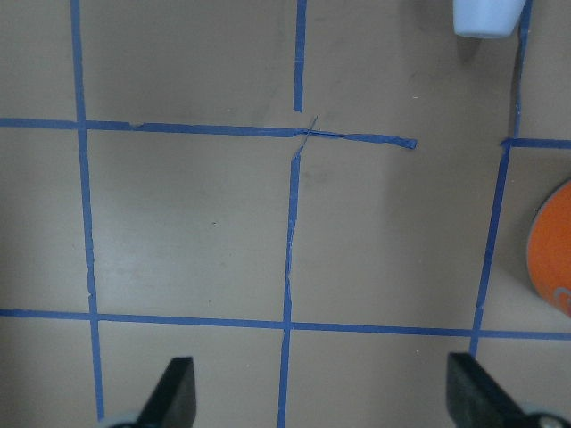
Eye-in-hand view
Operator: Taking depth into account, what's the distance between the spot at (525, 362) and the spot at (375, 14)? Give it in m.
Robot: Estimated: 0.448 m.
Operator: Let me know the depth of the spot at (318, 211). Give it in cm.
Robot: 47.9 cm.
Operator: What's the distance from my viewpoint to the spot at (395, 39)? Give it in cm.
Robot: It's 44.4 cm away.
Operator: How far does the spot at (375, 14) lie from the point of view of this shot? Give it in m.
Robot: I'd say 0.440 m.
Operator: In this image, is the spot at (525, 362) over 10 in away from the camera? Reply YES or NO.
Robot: YES.
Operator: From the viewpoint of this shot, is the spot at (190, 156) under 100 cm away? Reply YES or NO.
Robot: YES.
